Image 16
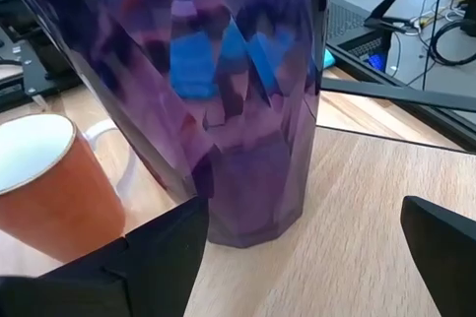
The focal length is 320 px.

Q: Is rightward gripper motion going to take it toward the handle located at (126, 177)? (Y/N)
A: N
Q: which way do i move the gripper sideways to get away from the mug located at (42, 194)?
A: right
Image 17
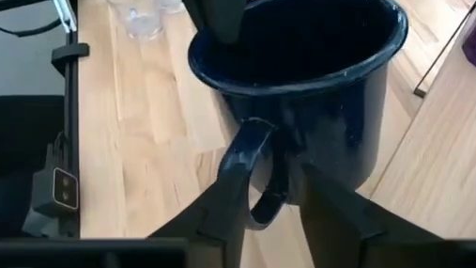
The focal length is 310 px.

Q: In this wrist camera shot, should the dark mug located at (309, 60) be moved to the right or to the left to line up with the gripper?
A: left
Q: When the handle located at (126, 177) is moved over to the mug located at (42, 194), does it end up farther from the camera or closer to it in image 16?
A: closer
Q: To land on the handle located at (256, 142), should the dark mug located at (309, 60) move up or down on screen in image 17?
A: down
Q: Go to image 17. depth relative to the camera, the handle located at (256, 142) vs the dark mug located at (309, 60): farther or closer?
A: closer
